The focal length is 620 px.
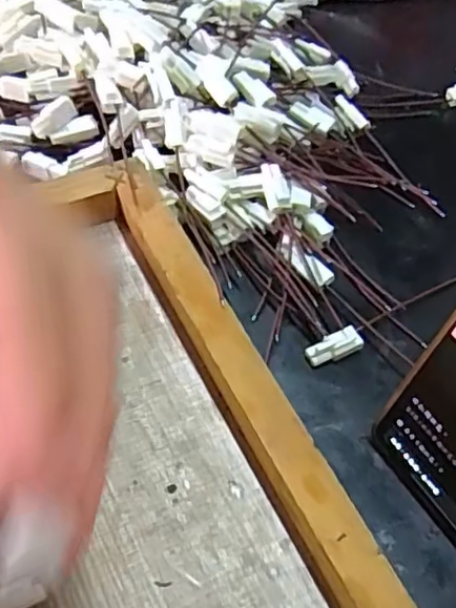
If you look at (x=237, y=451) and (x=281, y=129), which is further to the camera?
(x=281, y=129)

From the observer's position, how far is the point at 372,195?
0.335 metres

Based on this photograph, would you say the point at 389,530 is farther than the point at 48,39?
No

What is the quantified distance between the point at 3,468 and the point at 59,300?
0.108 ft

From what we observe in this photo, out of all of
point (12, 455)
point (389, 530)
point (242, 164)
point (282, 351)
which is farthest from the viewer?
point (242, 164)

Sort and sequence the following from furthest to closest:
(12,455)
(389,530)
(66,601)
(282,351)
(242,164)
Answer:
(242,164) > (282,351) > (389,530) > (66,601) > (12,455)

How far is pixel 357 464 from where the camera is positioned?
24.6 cm

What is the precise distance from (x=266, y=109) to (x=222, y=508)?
0.208m

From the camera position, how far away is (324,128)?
35.1cm

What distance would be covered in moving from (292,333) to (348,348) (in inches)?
1.07

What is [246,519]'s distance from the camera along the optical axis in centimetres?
22.6

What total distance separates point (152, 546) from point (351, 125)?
26.5 centimetres

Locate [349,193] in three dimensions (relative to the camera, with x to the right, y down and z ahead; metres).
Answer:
(0.064, -0.057, 0.327)

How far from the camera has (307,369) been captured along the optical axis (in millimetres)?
274

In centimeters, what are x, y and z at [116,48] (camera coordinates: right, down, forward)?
(-6.0, -13.6, 34.8)

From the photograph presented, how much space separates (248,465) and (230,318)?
0.061 meters

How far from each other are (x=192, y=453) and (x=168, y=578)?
0.048 meters

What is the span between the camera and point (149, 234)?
0.289 metres

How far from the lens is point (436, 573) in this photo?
8.70 inches

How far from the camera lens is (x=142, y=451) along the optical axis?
0.242 m

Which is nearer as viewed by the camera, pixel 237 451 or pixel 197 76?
pixel 237 451

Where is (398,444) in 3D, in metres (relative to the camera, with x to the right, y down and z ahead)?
(0.068, 0.057, 0.240)

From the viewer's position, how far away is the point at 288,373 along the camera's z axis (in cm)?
27.1
